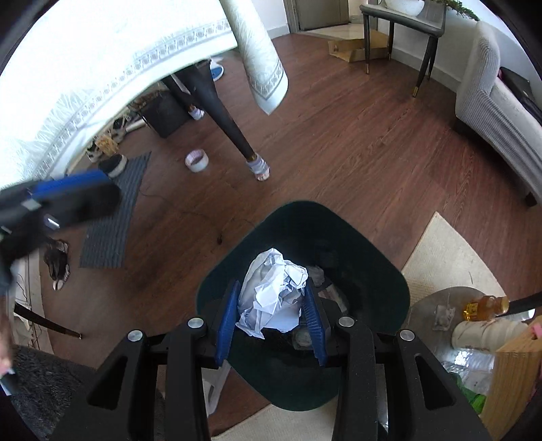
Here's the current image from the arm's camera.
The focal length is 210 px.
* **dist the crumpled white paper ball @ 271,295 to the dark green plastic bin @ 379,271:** 21.3 centimetres
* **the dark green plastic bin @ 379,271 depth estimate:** 24.3 centimetres
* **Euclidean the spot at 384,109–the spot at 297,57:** 72.2 centimetres
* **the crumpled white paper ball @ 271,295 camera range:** 8.8 centimetres
